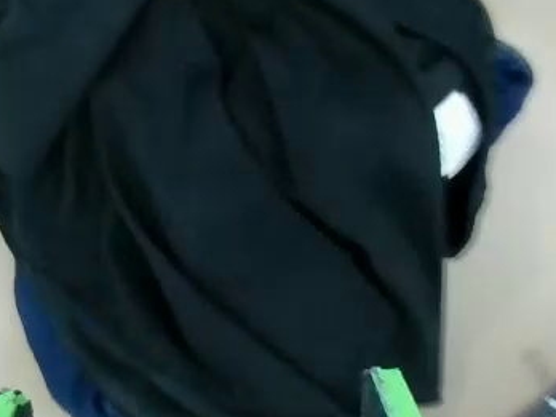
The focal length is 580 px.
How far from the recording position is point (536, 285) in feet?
1.06

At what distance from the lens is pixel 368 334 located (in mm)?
246

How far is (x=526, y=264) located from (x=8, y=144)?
0.28 metres

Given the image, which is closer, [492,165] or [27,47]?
[27,47]

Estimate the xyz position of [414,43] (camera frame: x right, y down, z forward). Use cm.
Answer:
(5.4, -6.5, 22.0)

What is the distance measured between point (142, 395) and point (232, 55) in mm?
143

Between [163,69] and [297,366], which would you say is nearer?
[163,69]

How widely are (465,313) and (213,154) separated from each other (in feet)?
0.62

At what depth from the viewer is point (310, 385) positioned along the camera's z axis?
237mm

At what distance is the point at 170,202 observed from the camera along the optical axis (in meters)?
0.22

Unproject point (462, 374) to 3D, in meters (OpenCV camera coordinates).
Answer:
(0.112, 0.096, 0.326)

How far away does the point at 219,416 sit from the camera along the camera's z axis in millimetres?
226

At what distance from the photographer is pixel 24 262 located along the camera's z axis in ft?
0.78

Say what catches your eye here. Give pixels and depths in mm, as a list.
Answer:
- black garment [214,157]: 216 mm
- white tag [456,131]: 229 mm

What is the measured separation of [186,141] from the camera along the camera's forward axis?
0.21m

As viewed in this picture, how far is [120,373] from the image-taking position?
0.758 feet

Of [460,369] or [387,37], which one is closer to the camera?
[387,37]

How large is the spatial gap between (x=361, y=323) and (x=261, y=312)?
4.5 centimetres
